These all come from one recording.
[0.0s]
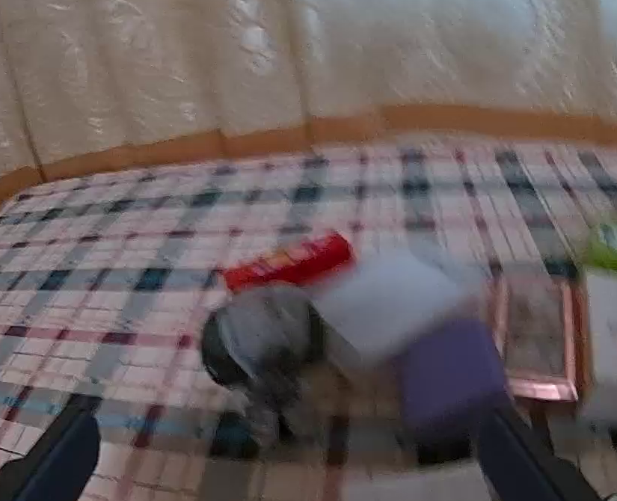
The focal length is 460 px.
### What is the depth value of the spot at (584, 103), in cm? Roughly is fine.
36 cm

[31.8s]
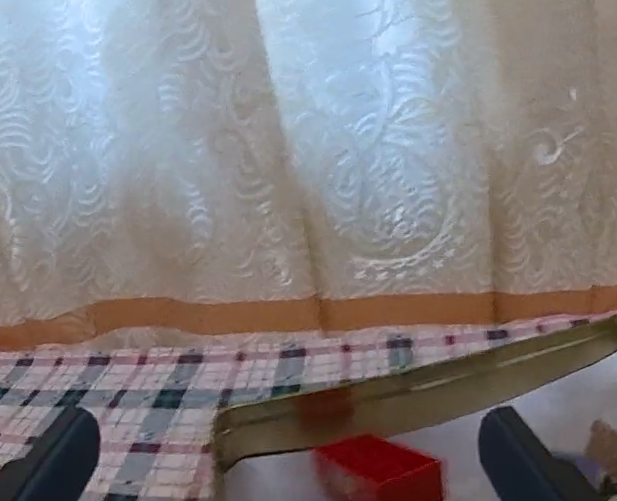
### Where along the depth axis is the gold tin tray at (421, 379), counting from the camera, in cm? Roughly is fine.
24 cm

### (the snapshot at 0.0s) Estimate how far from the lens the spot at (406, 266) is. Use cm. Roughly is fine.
23 cm

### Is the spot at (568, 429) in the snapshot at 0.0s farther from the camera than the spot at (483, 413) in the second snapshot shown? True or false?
false

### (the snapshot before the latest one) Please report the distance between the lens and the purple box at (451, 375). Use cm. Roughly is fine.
16 cm

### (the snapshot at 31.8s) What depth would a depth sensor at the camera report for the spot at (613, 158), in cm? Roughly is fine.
32 cm

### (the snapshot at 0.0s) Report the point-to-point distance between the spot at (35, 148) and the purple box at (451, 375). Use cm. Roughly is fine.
49 cm

